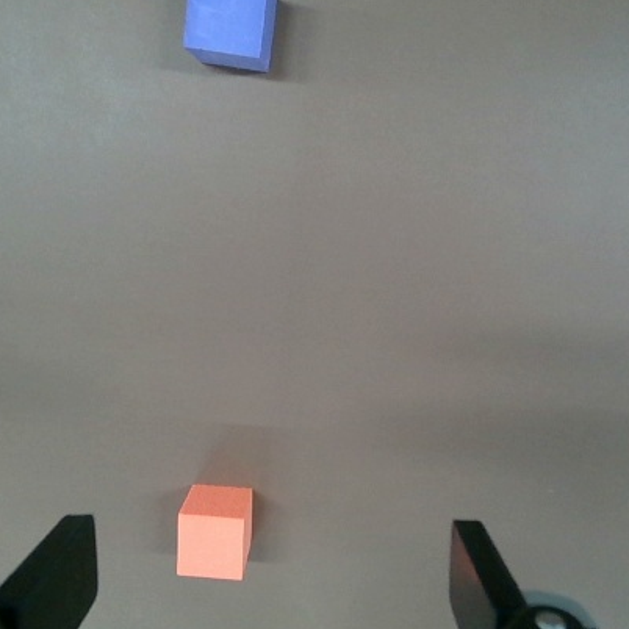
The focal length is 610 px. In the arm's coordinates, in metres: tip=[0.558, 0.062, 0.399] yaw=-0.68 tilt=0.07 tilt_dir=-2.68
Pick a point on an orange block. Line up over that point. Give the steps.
Orange block: at (213, 531)
Going straight down, the gripper lands at: (315, 297)
Error right in the picture ≈ -0.094 m
Error up in the picture ≈ -0.203 m
Picture right, in the arm's axes = (cos(yaw), sin(yaw)) = (cos(-0.68), sin(-0.68)) = (0.778, -0.629)
Picture up, in the arm's axes = (-sin(yaw), cos(yaw)) = (0.629, 0.778)
Move = error right × picture right + error up × picture up = -0.094 × (0.778, -0.629) + (-0.203) × (0.629, 0.778) = (-0.201, -0.099) m
Target = tip + move = (0.558, 0.062) + (-0.201, -0.099) = (0.357, -0.037) m
Length of the move = √((-0.201)² + (-0.099)²) = 0.224 m
Lined up already (within 0.02 m)? 0.224 ≥ 0.02, so no
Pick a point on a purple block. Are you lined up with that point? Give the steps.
Purple block: at (229, 19)
Going straight down, the gripper lands at: (315, 297)
Error right in the picture ≈ -0.060 m
Error up in the picture ≈ 0.223 m
Picture right, in the arm's axes = (cos(yaw), sin(yaw)) = (cos(-0.68), sin(-0.68)) = (0.778, -0.629)
Picture up, in the arm's axes = (-sin(yaw), cos(yaw)) = (0.629, 0.778)
Move = error right × picture right + error up × picture up = -0.060 × (0.778, -0.629) + 0.223 × (0.629, 0.778) = (0.094, 0.211) m
Target = tip + move = (0.558, 0.062) + (0.094, 0.211) = (0.652, 0.273) m
Length of the move = √(0.094² + 0.211²) = 0.231 m
Lined up (within 0.02 m)? 0.231 ≥ 0.02, so no
